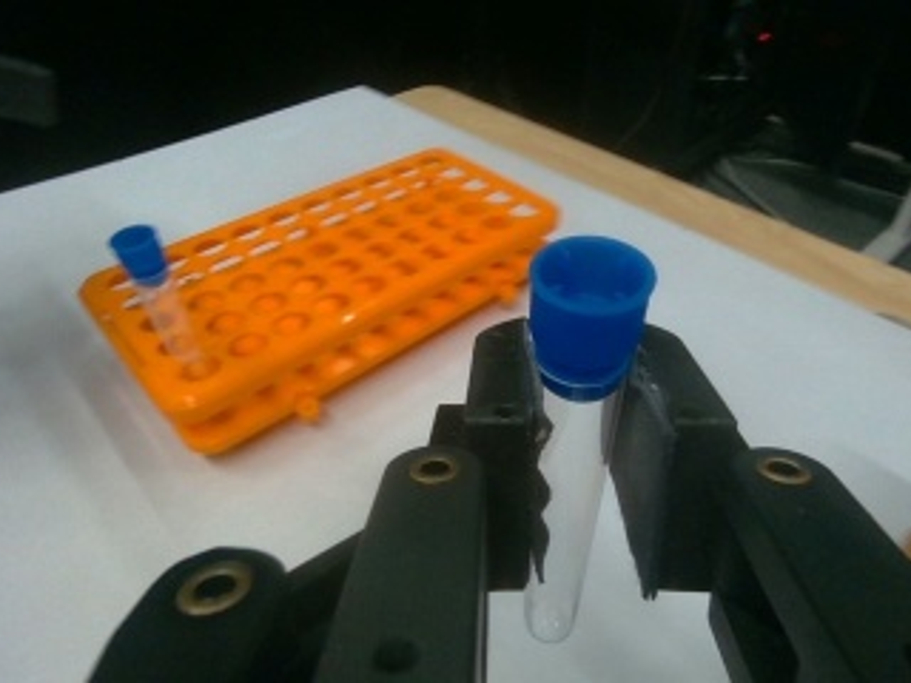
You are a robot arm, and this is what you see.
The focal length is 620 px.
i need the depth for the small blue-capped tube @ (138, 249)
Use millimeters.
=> 220 millimeters
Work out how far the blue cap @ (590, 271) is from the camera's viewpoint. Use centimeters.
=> 7.8 centimeters
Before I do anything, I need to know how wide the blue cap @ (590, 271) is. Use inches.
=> 0.5 inches
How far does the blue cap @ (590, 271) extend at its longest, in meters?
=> 0.021 meters
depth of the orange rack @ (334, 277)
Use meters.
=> 0.321 meters
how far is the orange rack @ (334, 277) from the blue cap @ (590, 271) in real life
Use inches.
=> 10.4 inches
